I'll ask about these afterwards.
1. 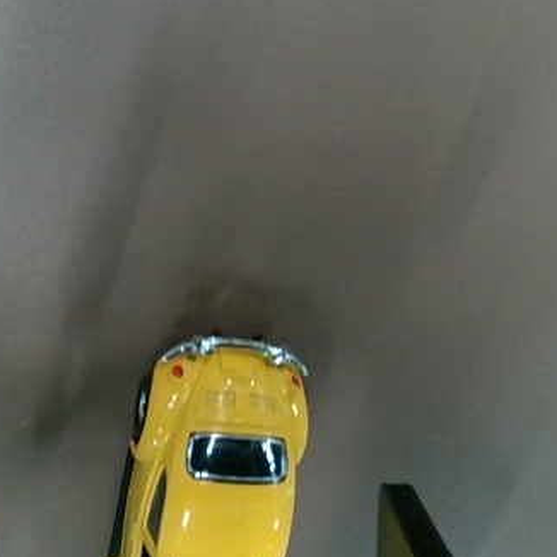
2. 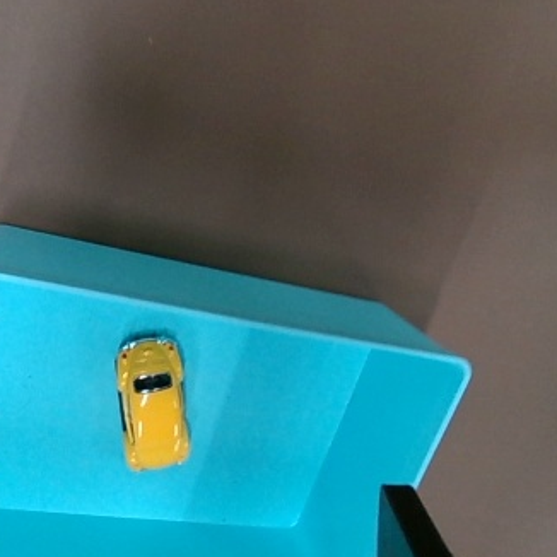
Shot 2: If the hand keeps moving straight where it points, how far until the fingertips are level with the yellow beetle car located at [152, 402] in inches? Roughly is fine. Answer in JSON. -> {"estimate_in": 11}
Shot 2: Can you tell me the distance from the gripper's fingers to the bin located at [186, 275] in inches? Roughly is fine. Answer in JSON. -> {"estimate_in": 10}
